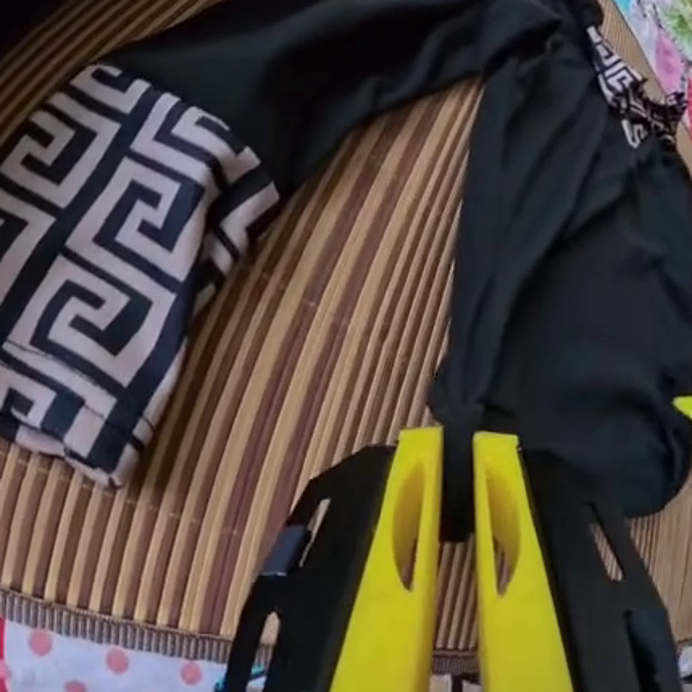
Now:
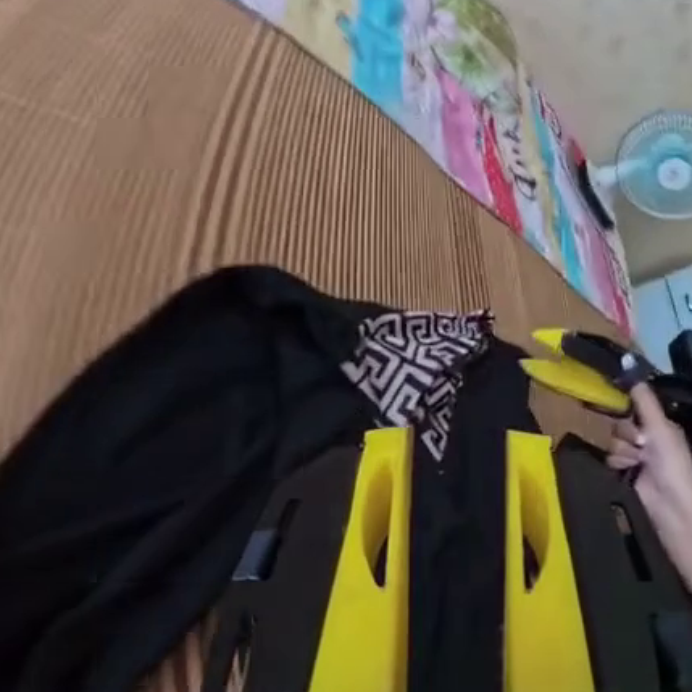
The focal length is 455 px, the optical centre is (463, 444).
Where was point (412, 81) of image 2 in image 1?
[636, 12]
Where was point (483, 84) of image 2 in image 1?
[691, 49]
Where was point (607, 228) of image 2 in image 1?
out of view
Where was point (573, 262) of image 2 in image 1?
out of view
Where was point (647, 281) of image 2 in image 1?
out of view
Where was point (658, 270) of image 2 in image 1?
out of view
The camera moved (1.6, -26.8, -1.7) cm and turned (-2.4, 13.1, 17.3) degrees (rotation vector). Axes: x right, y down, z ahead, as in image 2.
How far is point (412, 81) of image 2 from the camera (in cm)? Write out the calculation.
In image 1: (636, 12)
Lens distortion: too large to triangulate
Depth ≈ 54.9 cm
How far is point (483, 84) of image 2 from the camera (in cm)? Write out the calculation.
In image 1: (691, 49)
Lens distortion: too large to triangulate
Depth ≈ 73.8 cm
